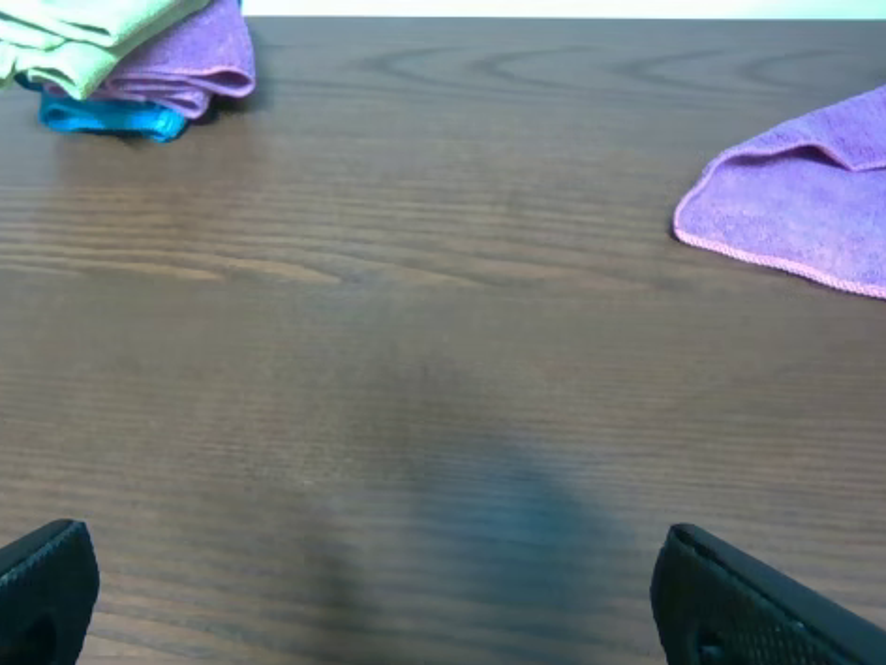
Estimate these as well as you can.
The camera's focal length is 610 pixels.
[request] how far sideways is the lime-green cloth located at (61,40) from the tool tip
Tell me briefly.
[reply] For the lime-green cloth: 172 mm left.
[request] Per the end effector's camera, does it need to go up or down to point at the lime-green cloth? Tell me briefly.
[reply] Looks like up.
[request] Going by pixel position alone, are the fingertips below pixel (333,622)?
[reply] No.
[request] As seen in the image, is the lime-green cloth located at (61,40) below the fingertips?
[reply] No.
